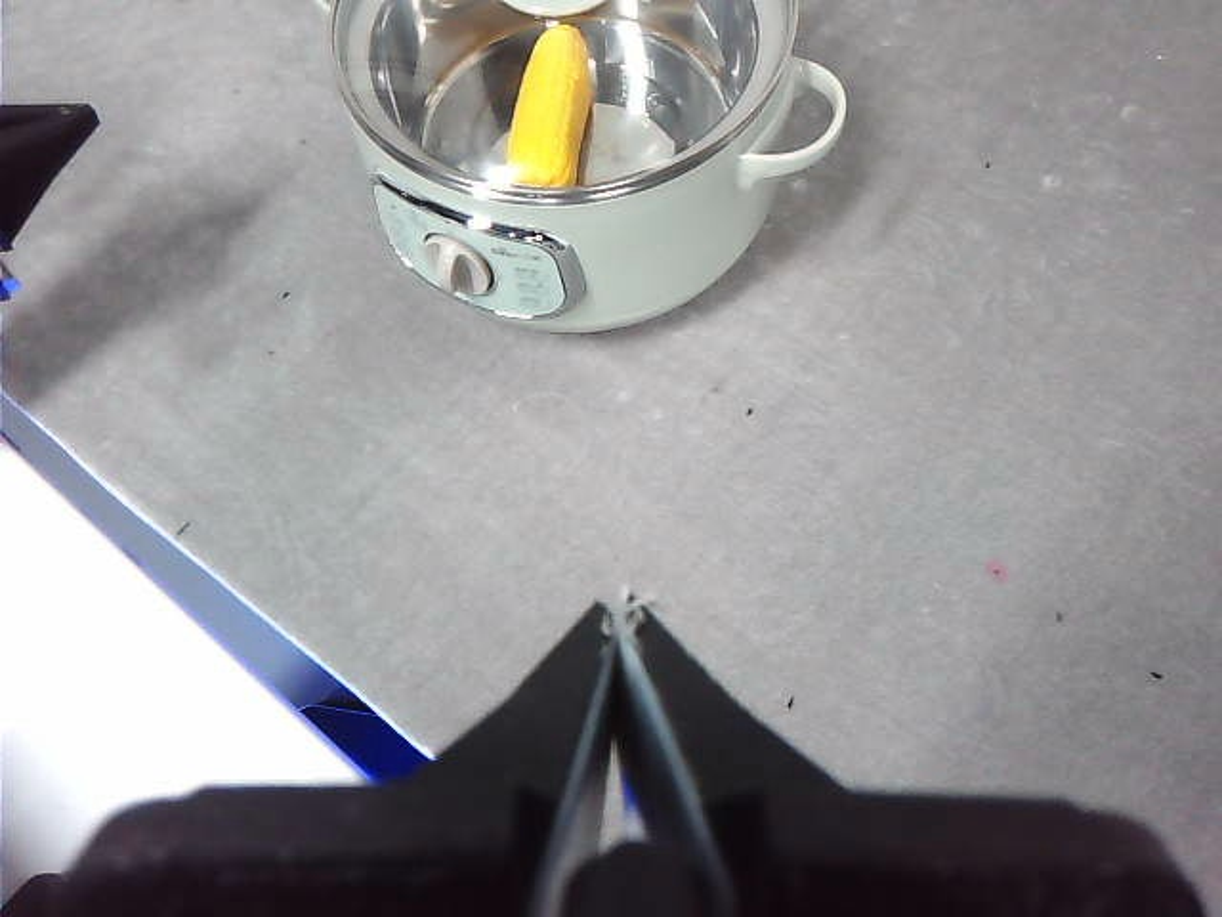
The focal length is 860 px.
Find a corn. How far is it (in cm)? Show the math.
Location: (552, 106)
Opposite edges: (519, 99), (590, 112)
Size in the image = sqrt((590 - 519)^2 + (112 - 99)^2) = 72 px
Actual size ≈ 4.3 cm
Depth = focal length * actual size / size in the image = 860 * 4.3 / 72 = 51.4 cm
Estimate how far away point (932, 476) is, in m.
0.48
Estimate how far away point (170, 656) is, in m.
0.46
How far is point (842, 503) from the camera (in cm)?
47.9
